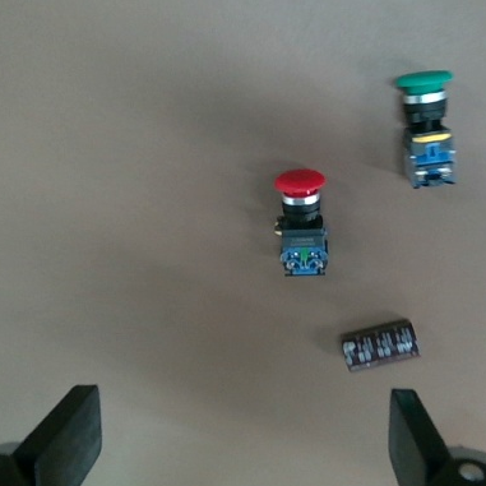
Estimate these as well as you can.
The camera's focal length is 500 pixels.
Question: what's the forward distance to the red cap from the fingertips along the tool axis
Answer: about 0.207 meters

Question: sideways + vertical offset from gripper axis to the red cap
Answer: 0.024 meters right; 0.063 meters up

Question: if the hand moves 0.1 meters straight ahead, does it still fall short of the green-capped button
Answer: yes

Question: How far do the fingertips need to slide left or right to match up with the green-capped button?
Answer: 0.103 meters right

